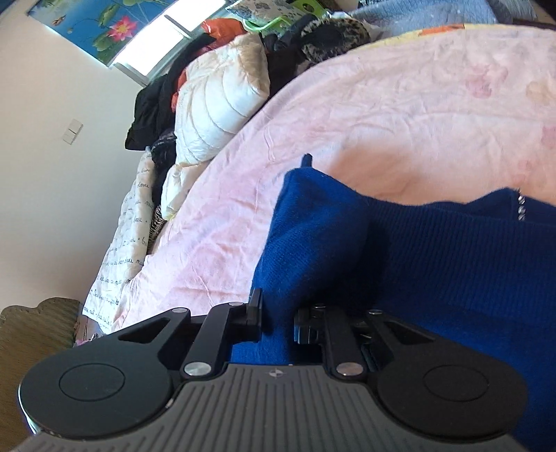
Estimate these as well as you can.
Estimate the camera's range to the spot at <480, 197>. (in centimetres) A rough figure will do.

14 centimetres.

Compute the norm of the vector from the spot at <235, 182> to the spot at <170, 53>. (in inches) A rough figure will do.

73 inches.

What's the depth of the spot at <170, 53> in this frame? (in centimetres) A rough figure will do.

149 centimetres.

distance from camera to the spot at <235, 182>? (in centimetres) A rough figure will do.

39 centimetres.

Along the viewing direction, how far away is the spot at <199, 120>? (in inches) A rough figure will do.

20 inches.

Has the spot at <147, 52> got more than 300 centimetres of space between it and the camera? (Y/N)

N.

